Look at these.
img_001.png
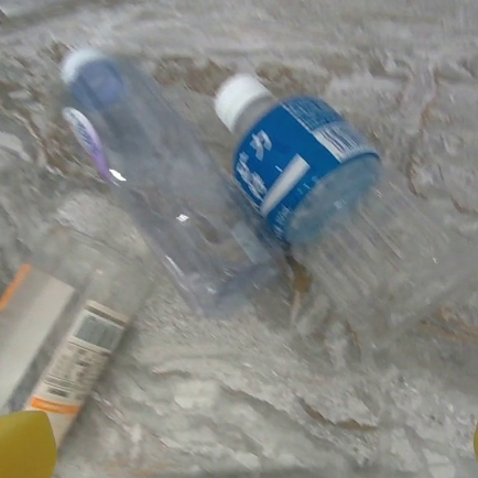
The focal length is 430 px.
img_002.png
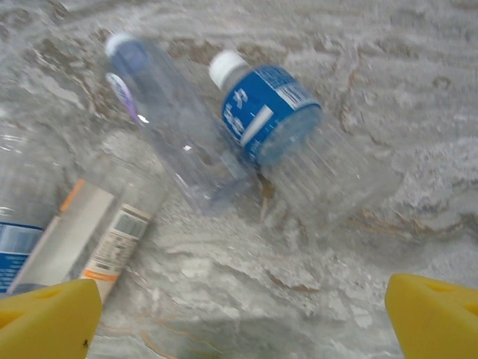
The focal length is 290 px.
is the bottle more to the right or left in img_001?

right

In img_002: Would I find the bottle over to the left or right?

right

